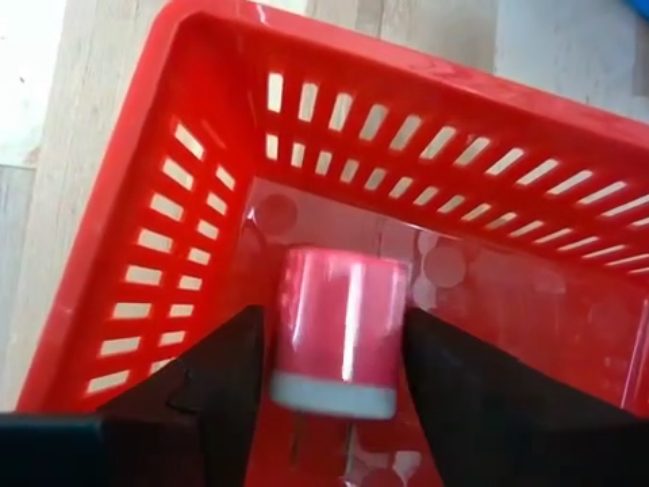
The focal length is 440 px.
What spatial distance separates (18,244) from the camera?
6.83 inches

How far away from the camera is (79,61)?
19.1cm

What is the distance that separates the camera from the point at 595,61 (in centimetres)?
20.4

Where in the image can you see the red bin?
[169,230]

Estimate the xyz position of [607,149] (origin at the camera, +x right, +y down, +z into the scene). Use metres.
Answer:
(0.059, -0.020, 0.095)

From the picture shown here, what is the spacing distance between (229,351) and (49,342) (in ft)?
0.117

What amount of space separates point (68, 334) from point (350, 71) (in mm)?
78

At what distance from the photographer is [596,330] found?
178 mm

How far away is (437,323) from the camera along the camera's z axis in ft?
0.315

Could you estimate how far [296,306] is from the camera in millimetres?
95

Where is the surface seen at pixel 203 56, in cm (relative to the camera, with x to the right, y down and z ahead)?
(-2.8, -4.3, 9.8)

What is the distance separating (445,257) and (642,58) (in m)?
0.133

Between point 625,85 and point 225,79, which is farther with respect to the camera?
point 625,85

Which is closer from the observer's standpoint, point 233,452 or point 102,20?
point 233,452

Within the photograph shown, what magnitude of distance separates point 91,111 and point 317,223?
0.371ft

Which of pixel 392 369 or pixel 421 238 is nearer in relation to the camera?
pixel 392 369

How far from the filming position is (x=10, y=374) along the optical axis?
0.164m

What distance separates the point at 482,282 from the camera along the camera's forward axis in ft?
0.578
